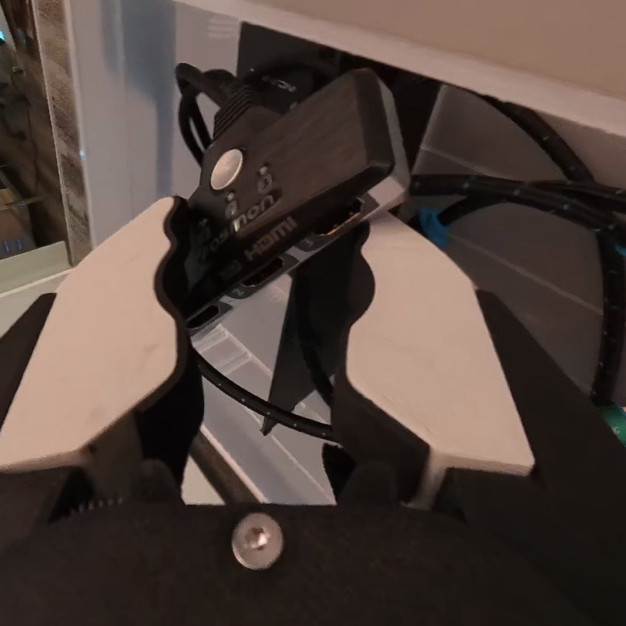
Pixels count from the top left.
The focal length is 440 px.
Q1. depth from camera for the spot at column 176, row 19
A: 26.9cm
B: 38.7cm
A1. A: 26.9cm

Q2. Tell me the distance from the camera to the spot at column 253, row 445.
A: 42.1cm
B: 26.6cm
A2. B: 26.6cm

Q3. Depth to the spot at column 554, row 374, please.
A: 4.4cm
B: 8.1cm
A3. B: 8.1cm

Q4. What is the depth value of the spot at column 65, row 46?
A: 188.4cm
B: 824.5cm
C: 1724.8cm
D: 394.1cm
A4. A: 188.4cm

